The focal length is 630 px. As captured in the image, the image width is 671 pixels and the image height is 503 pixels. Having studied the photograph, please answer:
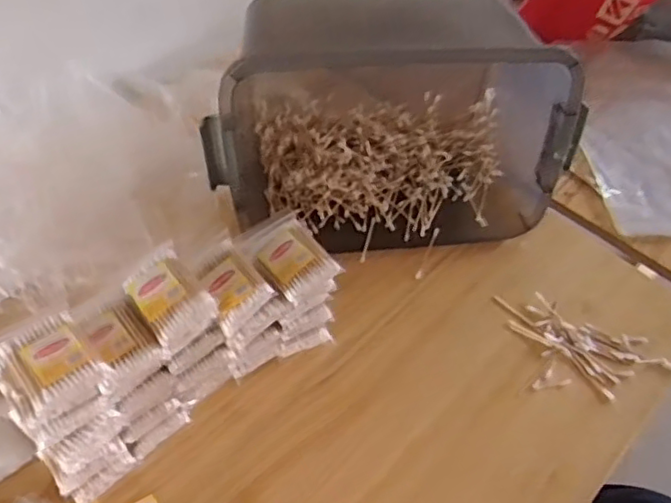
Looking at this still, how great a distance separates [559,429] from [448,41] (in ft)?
1.468

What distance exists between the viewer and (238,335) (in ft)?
1.912

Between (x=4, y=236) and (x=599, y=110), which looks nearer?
(x=4, y=236)

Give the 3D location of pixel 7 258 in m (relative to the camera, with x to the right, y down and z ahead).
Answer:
(-0.304, 0.007, 0.613)

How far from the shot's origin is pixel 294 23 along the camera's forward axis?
2.309 feet

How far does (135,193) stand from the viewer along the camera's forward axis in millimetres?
732

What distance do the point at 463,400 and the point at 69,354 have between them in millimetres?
378

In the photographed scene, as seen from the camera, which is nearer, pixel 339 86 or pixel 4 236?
pixel 4 236

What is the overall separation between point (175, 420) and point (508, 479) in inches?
12.81

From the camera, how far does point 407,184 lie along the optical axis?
0.819 meters

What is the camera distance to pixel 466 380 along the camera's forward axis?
0.664 meters

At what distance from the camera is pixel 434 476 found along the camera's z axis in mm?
606

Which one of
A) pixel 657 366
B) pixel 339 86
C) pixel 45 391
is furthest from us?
pixel 339 86

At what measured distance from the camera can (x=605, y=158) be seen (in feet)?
3.031

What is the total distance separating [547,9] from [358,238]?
1.957 ft

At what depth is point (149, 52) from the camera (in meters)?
0.943

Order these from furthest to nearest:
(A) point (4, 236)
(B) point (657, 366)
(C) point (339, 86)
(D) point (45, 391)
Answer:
(C) point (339, 86), (B) point (657, 366), (A) point (4, 236), (D) point (45, 391)

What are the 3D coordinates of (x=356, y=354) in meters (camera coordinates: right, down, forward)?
(0.025, 0.112, 0.680)

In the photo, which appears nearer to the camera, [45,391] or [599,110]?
[45,391]

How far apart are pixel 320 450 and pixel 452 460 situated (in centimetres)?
13.1

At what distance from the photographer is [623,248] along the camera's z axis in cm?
80.6

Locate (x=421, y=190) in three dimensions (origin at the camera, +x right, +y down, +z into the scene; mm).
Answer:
(115, -79, 815)

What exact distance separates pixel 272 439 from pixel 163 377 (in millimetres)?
119
